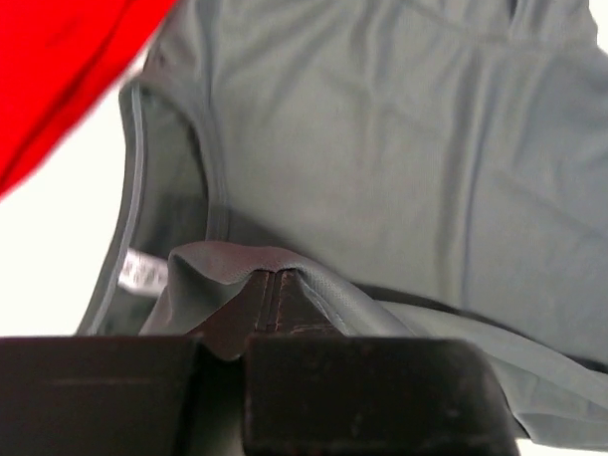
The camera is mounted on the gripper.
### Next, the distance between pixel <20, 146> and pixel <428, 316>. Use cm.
Just about 25.4 cm.

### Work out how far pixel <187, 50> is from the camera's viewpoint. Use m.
It's about 0.184 m away.

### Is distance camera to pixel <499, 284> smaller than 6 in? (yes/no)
No.

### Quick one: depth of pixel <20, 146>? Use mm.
168 mm.

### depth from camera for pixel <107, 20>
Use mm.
I'd say 159 mm.

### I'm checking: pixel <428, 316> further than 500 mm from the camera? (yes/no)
No.

